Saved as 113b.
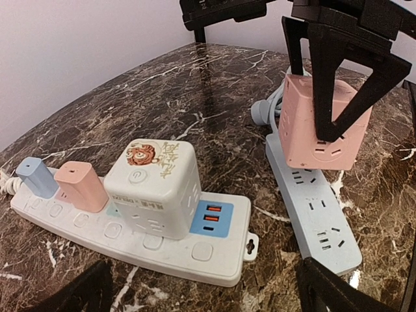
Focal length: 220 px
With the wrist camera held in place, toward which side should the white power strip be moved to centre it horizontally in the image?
Left.
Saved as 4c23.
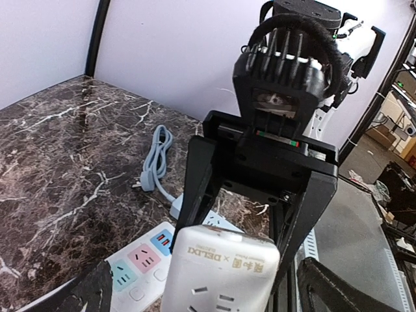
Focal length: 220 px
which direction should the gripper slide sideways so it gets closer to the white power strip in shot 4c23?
Left.
